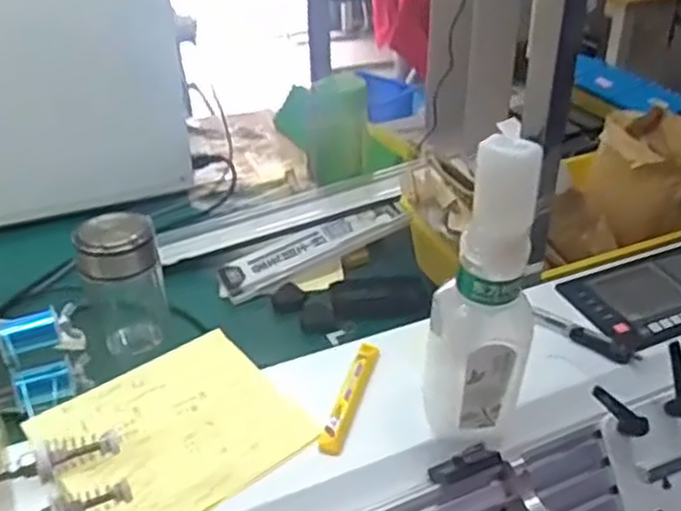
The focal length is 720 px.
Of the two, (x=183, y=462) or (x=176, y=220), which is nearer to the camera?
(x=183, y=462)

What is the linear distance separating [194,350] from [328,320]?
277 millimetres

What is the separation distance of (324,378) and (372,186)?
449 millimetres

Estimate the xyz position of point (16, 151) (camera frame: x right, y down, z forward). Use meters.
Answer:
(-0.403, -0.129, 0.929)

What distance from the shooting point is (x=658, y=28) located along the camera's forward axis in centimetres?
210.6

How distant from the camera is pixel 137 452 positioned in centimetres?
47.5

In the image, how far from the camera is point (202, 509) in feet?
1.463

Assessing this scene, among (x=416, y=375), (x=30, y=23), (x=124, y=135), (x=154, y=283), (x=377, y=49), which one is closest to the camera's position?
(x=416, y=375)

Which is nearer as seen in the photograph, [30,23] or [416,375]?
[416,375]

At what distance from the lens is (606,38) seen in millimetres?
2228

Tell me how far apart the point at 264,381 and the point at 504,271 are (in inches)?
7.91

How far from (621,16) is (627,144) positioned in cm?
158.6

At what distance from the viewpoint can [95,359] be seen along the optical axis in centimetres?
69.8

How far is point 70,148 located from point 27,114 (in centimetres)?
6.4

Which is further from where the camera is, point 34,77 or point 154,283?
point 34,77

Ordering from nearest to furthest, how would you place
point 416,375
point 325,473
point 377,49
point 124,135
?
point 325,473, point 416,375, point 124,135, point 377,49

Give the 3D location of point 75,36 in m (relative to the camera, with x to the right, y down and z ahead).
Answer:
(-0.317, -0.263, 0.890)

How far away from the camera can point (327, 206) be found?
0.934 metres

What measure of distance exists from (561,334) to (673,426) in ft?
0.344

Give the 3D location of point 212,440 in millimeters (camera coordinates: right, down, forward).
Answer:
(-84, 122, 487)

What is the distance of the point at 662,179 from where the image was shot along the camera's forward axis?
0.777 m

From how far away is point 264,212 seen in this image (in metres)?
0.977

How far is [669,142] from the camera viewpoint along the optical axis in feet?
2.526
